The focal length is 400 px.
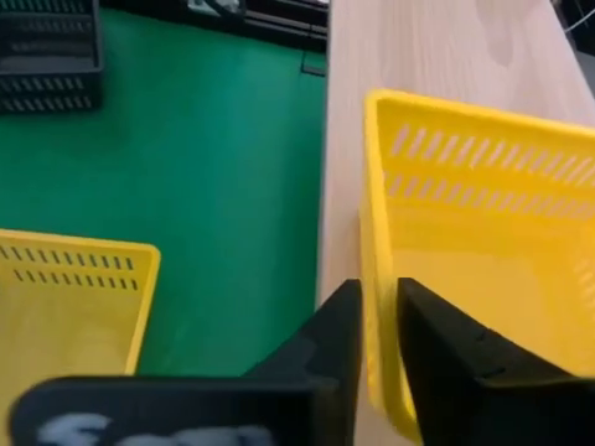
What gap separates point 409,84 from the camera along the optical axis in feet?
0.742

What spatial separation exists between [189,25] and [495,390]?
18.72 inches

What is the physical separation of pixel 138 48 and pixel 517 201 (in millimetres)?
385

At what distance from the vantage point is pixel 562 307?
0.578 feet

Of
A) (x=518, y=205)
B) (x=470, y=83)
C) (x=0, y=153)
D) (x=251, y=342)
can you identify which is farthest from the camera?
(x=0, y=153)

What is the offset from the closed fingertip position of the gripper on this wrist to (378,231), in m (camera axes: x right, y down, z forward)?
(0.000, -0.017, 0.000)

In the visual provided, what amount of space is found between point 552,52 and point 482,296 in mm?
211

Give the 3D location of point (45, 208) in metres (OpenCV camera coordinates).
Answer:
(-0.183, -0.010, 0.313)

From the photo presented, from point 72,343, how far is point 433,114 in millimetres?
257

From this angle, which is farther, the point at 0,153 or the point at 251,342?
the point at 0,153

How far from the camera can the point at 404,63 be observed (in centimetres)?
23.6

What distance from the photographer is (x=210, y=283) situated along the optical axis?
30.5 centimetres

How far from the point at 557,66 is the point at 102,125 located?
359 mm

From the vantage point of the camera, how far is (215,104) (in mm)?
392

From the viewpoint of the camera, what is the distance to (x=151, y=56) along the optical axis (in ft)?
1.340

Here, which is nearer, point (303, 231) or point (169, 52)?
point (303, 231)

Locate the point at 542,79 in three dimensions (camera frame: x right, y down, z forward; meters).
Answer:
(0.162, -0.095, 0.252)

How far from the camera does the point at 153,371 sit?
0.269m

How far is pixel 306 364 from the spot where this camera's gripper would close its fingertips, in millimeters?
50

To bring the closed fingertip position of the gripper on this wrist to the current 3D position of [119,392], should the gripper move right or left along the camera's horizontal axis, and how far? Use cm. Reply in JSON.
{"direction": "left", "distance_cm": 3.8}

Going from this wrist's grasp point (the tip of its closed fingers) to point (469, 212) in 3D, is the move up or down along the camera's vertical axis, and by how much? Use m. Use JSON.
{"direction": "up", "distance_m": 0.024}

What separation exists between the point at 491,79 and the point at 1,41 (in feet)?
1.354

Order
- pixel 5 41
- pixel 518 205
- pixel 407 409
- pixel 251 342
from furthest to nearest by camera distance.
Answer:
pixel 5 41
pixel 251 342
pixel 518 205
pixel 407 409

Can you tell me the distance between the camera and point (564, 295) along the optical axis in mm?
180

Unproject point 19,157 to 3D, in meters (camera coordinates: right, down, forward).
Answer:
(-0.212, -0.050, 0.330)

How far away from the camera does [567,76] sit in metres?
0.259

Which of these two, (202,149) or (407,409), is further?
(202,149)
